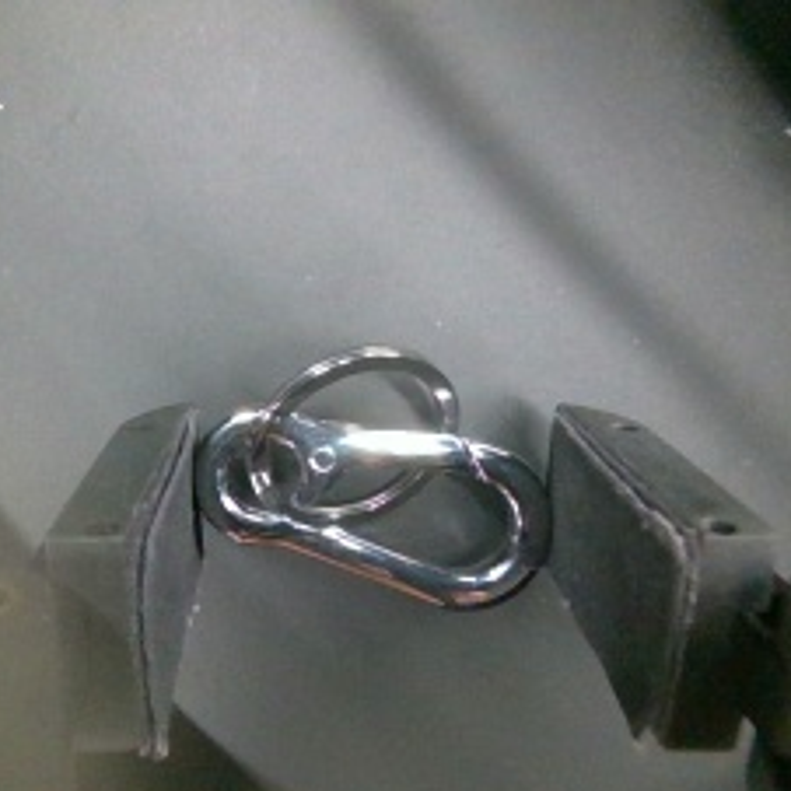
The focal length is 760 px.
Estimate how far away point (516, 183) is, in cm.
11.3
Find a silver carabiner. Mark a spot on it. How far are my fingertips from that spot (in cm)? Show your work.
Where the fingertips would meet: at (367, 463), depth ≈ 11.2 cm
Silver carabiner: at (260, 512), depth ≈ 9.4 cm
Ahead = object depth - fingertip depth = 9.4 - 11.2 = -1.8 cm
Right of the fingertips ≈ -1.4 cm
Down from the fingertips ≈ 0.5 cm
Distance = sqrt(ahead^2 + right^2 + down^2) = sqrt((-1.8)^2 + (-1.4)^2 + 0.5^2) = 2.3 cm
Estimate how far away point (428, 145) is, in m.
0.112
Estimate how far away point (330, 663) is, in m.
0.118
